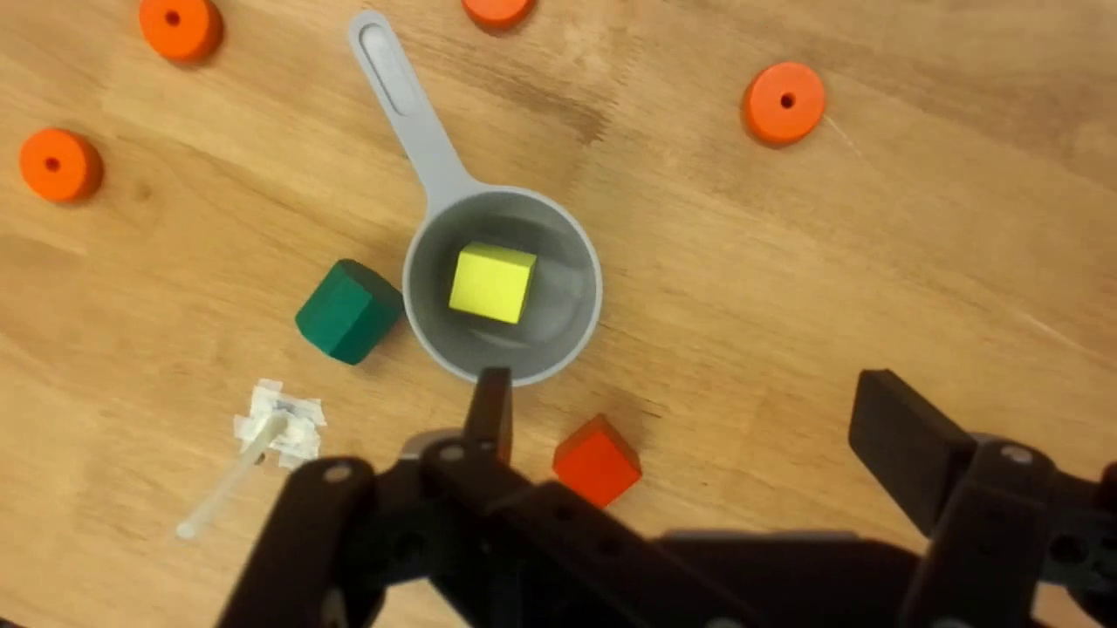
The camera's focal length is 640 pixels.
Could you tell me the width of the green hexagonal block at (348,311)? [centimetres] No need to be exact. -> 4 centimetres.
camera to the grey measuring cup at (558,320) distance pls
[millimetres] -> 328 millimetres.
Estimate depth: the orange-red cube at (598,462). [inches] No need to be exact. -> 12 inches.
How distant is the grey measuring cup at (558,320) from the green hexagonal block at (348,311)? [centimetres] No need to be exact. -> 10 centimetres.
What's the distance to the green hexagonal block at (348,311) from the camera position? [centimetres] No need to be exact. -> 30 centimetres.
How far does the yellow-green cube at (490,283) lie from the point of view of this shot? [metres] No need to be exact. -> 0.30 metres.
